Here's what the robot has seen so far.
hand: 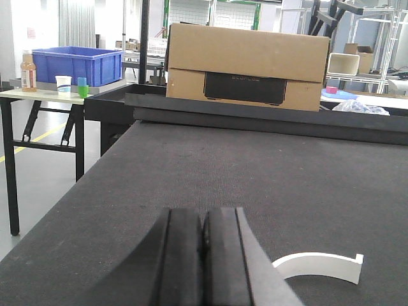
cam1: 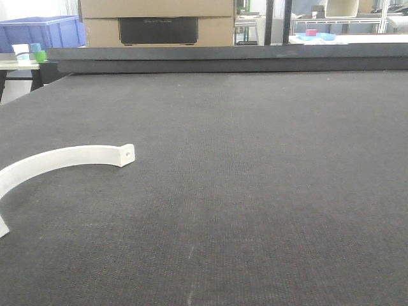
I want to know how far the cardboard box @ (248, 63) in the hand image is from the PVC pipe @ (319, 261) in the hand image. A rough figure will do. Around 26 in.
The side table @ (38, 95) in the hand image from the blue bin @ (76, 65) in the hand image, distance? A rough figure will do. Around 8 in.
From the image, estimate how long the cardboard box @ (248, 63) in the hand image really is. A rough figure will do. Around 18 in.
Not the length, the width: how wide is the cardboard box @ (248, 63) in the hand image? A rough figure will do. Around 8 in.
